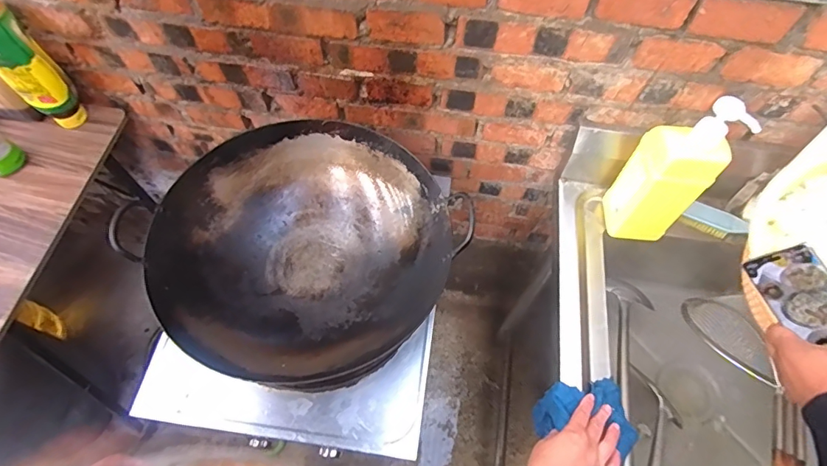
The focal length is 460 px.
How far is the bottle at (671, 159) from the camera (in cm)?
67.3
